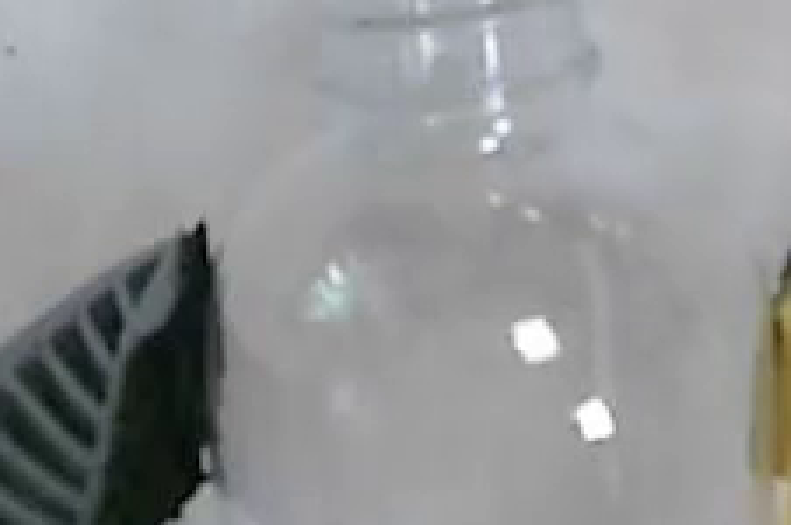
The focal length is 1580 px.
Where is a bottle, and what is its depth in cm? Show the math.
Position in the image: (498, 516)
Endpoints: (222, 383), (750, 383)
Span in pixels = 750 - 222 = 528 px
True span ~ 4.4 cm
Depth = focal length * true span / span in pixels = 1580 * 4.4 / 528 = 13.2 cm
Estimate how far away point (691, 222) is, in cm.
13.1
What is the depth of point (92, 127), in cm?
13.8
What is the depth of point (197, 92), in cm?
13.7
